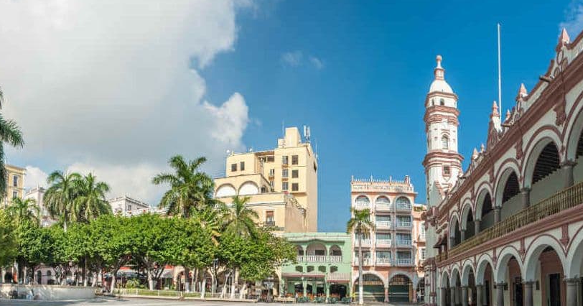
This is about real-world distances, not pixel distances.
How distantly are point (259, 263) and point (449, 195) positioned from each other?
17.3 m

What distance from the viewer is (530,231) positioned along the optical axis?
75.6 feet

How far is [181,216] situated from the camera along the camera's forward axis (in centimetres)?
5053

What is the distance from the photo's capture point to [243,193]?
79167 mm

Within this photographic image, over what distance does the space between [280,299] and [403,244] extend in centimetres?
2188

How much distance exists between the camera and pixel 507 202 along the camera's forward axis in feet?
110

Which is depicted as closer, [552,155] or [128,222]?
[552,155]

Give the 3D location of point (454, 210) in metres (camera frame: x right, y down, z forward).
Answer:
(12.48, 4.43, 42.76)

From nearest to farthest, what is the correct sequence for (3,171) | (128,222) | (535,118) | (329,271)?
(535,118)
(3,171)
(128,222)
(329,271)

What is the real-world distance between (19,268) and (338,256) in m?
35.4

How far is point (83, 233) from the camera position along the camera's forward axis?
4944cm

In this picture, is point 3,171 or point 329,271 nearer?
point 3,171

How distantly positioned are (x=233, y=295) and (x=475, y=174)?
2615 cm

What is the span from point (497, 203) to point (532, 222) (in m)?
5.04

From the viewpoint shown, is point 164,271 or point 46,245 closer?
point 46,245

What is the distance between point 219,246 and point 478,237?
904 inches

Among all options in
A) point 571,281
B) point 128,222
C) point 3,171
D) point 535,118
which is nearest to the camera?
point 571,281

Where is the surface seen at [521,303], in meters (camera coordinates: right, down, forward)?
(14.52, 9.49, 35.08)

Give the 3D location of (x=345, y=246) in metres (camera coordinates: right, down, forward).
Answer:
(6.65, 11.39, 68.40)

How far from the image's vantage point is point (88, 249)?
47.9 metres

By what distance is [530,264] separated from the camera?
2303 cm

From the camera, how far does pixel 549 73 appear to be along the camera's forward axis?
21.6 meters

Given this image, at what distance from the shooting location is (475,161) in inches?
1352
